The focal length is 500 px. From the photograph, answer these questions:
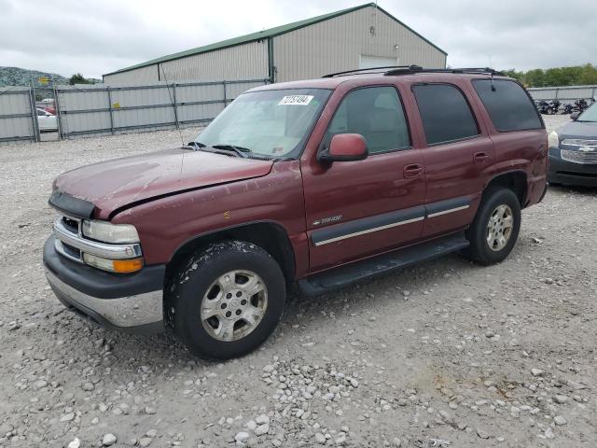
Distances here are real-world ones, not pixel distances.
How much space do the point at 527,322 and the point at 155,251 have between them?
2844mm

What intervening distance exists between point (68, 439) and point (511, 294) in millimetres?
3588

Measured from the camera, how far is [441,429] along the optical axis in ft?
8.75

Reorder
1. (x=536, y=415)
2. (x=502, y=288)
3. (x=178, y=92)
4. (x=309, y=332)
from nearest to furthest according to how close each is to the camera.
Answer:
(x=536, y=415) < (x=309, y=332) < (x=502, y=288) < (x=178, y=92)

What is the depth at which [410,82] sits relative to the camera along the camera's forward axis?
4.26 metres

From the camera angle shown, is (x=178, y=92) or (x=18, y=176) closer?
(x=18, y=176)

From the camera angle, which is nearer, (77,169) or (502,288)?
(77,169)

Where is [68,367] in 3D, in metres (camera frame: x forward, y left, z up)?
(3.28, 1.52, -0.95)

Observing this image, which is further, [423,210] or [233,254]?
[423,210]

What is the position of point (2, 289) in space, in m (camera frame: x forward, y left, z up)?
(4.51, 2.70, -0.60)

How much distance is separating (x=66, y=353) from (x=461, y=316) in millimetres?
2968

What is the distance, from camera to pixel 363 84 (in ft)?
12.9

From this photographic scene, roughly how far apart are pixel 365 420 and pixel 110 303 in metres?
1.59

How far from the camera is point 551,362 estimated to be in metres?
3.29

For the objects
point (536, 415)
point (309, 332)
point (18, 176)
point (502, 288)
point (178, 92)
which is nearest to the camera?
point (536, 415)

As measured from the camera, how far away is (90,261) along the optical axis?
3.02m

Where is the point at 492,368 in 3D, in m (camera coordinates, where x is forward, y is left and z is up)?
(3.24, -1.27, -0.94)

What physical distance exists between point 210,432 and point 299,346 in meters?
1.02

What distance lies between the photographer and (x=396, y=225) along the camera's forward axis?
159 inches

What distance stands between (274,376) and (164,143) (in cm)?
1494

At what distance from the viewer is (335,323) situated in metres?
3.87

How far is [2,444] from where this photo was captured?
2588 millimetres

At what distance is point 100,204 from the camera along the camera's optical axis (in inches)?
114
